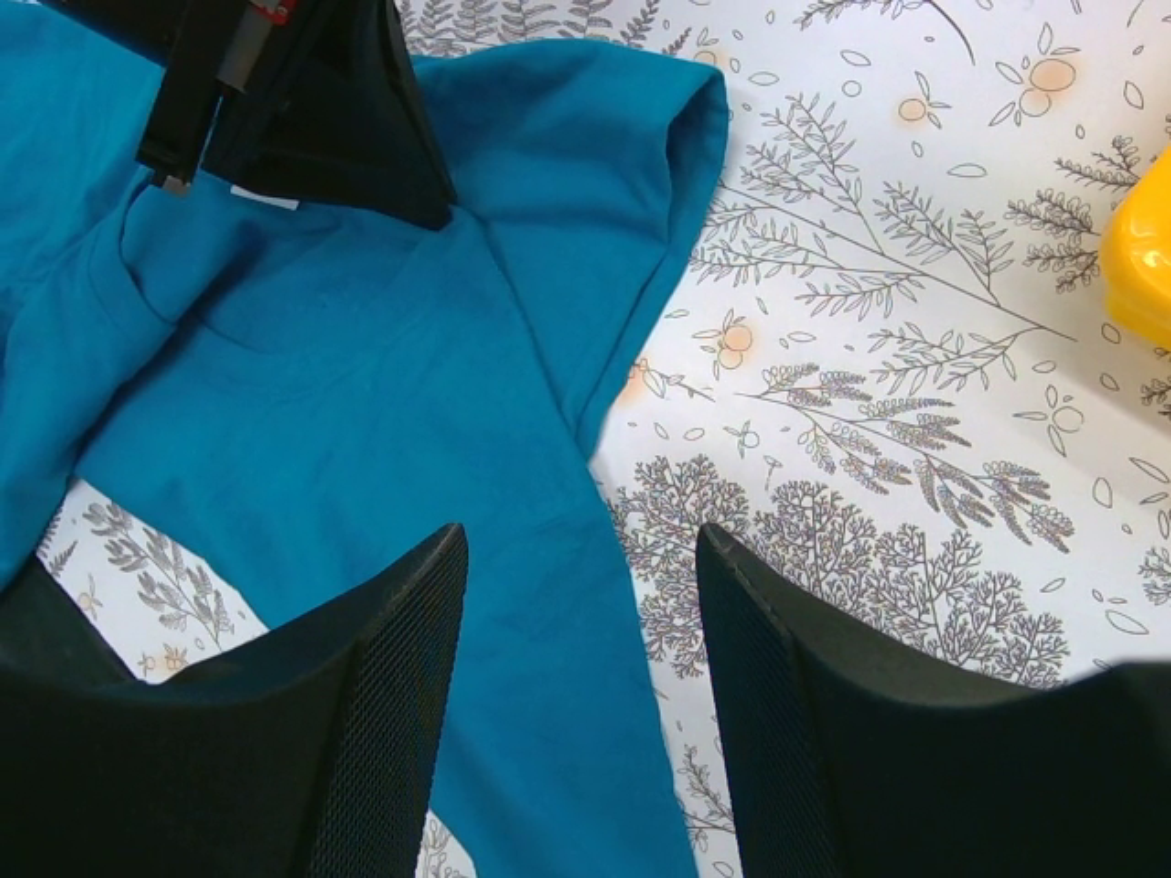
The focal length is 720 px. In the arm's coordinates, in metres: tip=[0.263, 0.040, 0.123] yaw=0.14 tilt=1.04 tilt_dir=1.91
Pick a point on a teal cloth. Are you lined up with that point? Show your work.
Teal cloth: pixel (311, 385)
Going straight down, the gripper lands at: (683, 541)
Gap right in the image ≈ -0.158 m
Gap up in the image ≈ 0.066 m
Image right, in the arm's axes = (cos(yaw), sin(yaw)) = (cos(0.14), sin(0.14)) = (0.990, 0.140)
Image up, in the arm's axes = (-sin(yaw), cos(yaw)) = (-0.140, 0.990)
Move = gap right × image right + gap up × image up = -0.158 × (0.990, 0.140) + 0.066 × (-0.140, 0.990) = (-0.166, 0.043) m
New position = tip + move = (0.263, 0.040) + (-0.166, 0.043) = (0.097, 0.083) m
Distance to move = √((-0.166)² + 0.043²) = 0.171 m
Lined up (within 0.02 m)? 0.171 ≥ 0.02, so no
